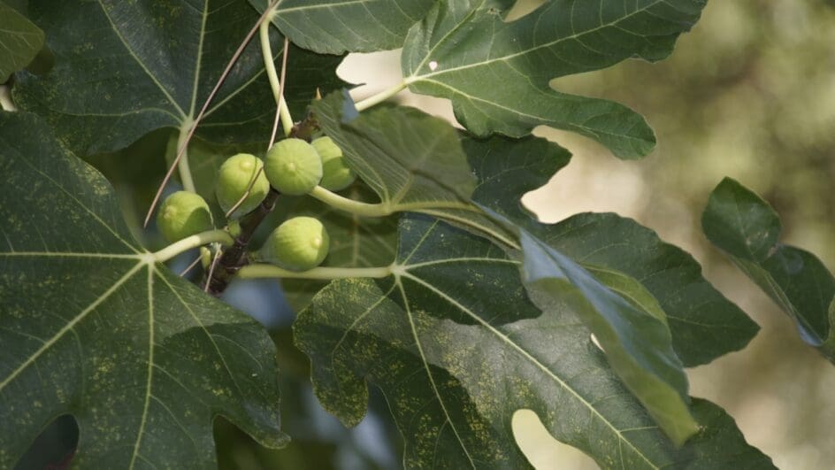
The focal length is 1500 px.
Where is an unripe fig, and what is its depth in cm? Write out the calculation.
Pixel: (298, 244)
Edge pixels: (264, 253), (327, 235)
Span in the image = √((327 - 264)² + (253 - 235)²) = 66 px
Physical span ≈ 2.9 cm
Distance = focal length · physical span / span in the image = 1500 · 2.9 / 66 = 65.9 cm
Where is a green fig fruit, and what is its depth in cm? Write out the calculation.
Pixel: (241, 182)
Edge pixels: (233, 217), (248, 153)
Span in the image = √((248 - 233)² + (217 - 153)²) = 66 px
Physical span ≈ 2.9 cm
Distance = focal length · physical span / span in the image = 1500 · 2.9 / 66 = 65.9 cm
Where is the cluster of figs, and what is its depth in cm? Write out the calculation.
Pixel: (257, 181)
Edge pixels: (157, 223), (355, 177)
Span in the image = √((355 - 157)² + (223 - 177)²) = 203 px
Physical span ≈ 9.0 cm
Distance = focal length · physical span / span in the image = 1500 · 9.0 / 203 = 66.5 cm
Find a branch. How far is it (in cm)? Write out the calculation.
Pixel: (251, 224)
Edge pixels: (212, 295), (311, 116)
Span in the image = √((311 - 212)² + (295 - 116)²) = 205 px
Physical span ≈ 9.2 cm
Distance = focal length · physical span / span in the image = 1500 · 9.2 / 205 = 67.3 cm
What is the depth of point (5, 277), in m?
0.621
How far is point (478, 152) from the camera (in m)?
0.740
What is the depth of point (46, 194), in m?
0.635
